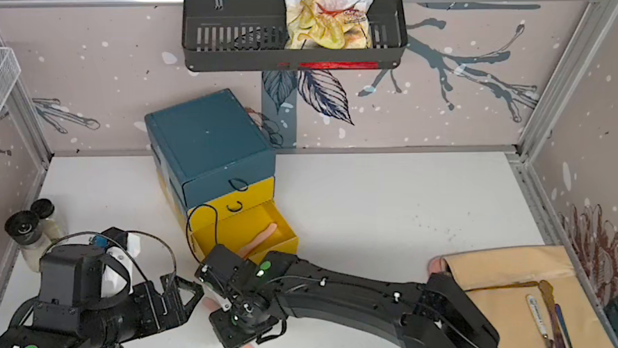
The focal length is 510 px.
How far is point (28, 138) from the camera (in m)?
1.207
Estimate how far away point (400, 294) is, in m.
0.555
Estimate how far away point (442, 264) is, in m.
1.017
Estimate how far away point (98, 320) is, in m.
0.584
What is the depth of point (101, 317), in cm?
59.0
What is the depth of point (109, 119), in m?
1.212
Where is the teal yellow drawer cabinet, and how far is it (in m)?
(214, 161), 0.907 m
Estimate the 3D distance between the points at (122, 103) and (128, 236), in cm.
58.5
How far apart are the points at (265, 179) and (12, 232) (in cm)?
48.7
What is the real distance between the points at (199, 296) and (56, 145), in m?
0.758
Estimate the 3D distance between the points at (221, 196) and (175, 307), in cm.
34.7
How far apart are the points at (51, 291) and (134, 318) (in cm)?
12.2
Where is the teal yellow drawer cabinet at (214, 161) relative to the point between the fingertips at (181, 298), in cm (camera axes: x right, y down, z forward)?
3.2, -21.0, 17.5
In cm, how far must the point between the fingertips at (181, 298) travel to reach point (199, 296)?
5.4
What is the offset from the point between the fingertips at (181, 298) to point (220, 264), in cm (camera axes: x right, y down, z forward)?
5.8, -5.1, -1.0
